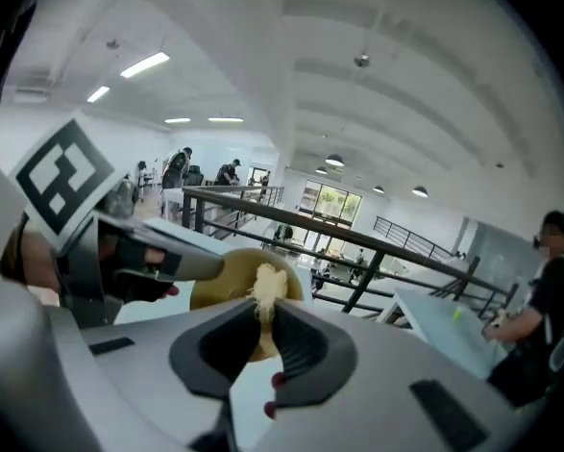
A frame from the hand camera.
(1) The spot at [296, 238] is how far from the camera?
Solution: Approximately 7.98 meters.
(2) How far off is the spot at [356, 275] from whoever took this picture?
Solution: Approximately 5.92 meters.
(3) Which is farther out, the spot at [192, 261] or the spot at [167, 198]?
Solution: The spot at [167, 198].
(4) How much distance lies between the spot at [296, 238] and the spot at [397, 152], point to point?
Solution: Approximately 5.98 meters.
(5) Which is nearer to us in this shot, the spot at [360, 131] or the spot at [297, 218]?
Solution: The spot at [297, 218].
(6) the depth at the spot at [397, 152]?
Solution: Approximately 3.99 meters.
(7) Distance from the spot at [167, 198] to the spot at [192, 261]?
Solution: Approximately 2.27 meters.
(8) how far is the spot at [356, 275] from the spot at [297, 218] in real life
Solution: Approximately 6.34 meters.
